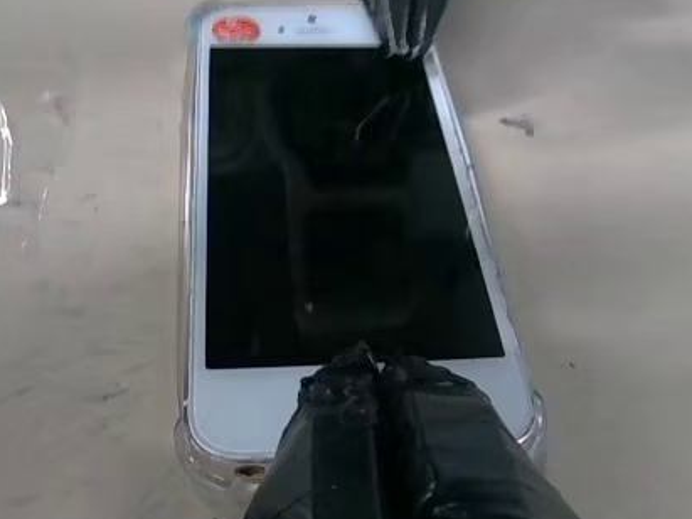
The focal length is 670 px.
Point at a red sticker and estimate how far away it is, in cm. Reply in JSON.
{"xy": [229, 29], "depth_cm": 15.2}
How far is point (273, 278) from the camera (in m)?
0.117
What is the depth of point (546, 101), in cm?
15.1
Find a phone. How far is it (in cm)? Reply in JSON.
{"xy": [297, 108], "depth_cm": 14.0}
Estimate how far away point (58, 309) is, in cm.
12.3
